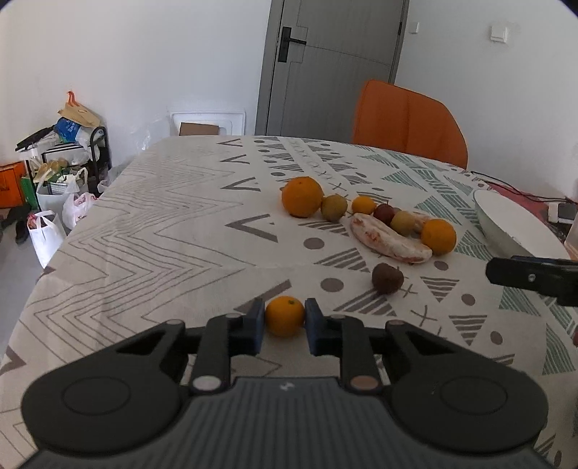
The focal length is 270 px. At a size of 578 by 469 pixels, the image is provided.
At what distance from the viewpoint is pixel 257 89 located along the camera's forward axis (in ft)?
4.70

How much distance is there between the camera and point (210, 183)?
29.8 cm

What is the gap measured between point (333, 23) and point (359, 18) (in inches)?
7.35

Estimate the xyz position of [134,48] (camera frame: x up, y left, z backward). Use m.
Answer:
(1.146, 0.905, -1.087)

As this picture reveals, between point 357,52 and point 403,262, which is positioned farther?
point 357,52

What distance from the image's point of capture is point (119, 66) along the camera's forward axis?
44.30 inches

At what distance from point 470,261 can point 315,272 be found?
185mm

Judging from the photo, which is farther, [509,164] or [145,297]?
[509,164]

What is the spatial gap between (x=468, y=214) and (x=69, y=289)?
19.23 inches

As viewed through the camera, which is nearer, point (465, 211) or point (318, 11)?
point (465, 211)

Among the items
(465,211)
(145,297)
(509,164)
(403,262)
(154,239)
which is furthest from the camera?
(509,164)

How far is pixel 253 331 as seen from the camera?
99 mm

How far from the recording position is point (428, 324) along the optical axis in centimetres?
17.6

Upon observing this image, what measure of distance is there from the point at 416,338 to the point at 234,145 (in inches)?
15.97

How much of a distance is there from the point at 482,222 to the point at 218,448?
1.215ft

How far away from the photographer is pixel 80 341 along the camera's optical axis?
0.12 metres

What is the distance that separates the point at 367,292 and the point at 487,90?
1.25 meters

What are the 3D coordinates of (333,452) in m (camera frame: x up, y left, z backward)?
(-0.040, -0.009, -0.038)

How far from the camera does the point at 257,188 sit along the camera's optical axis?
0.30 meters

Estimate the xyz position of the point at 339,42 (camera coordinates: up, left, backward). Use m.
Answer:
(1.231, -0.320, -1.299)

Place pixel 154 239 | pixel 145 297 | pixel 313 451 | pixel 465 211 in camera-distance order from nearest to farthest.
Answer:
pixel 313 451
pixel 145 297
pixel 154 239
pixel 465 211

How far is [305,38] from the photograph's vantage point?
1.26 meters

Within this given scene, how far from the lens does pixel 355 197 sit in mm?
311
